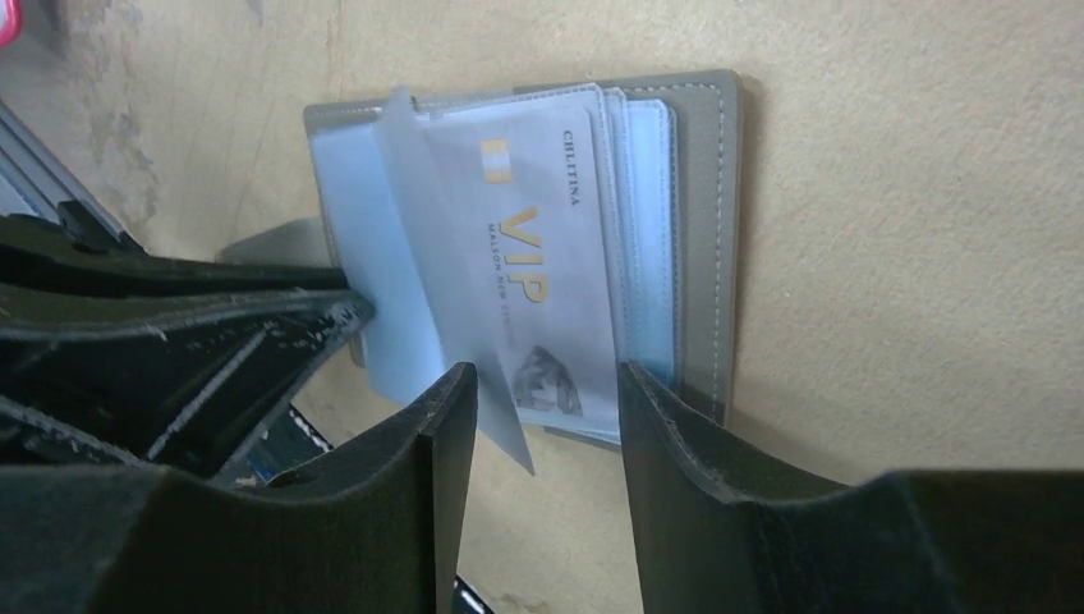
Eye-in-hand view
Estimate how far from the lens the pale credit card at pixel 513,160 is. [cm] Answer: 14.3 cm.
